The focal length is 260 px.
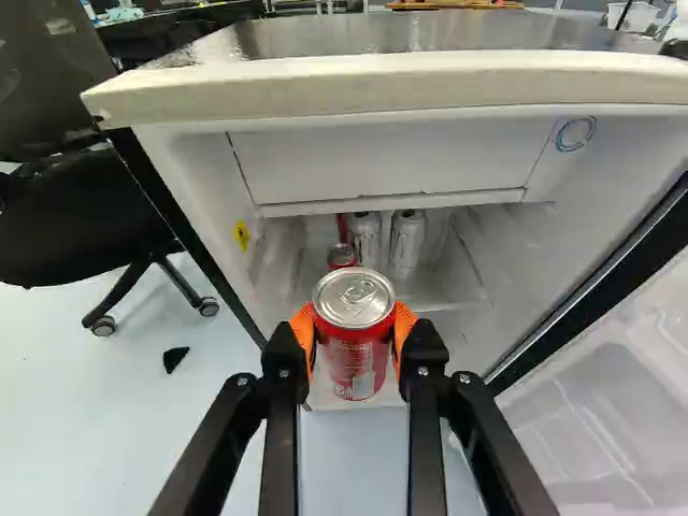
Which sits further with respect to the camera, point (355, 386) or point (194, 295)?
point (194, 295)

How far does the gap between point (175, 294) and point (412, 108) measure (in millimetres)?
1193

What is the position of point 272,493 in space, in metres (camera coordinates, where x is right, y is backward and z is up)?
(-0.026, -0.080, -0.071)

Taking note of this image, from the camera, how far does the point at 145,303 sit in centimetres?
102.7

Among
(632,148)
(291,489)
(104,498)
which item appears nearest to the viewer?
(291,489)

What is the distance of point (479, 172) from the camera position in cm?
29.1

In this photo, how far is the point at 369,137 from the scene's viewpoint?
9.15 inches

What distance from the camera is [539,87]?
15.7 centimetres

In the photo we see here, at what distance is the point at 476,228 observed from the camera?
54.0 centimetres

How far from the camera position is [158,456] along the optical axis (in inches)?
27.24

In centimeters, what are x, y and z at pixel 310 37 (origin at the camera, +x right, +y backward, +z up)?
(-3.9, -22.9, 20.9)

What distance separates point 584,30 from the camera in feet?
0.810

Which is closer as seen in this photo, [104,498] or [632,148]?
[632,148]

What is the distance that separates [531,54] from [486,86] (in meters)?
0.050

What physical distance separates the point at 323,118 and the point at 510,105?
0.121 meters

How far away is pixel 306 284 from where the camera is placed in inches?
23.23

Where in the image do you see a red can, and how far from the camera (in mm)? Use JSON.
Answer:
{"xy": [354, 360], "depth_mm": 176}

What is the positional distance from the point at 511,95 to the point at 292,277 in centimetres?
42.8
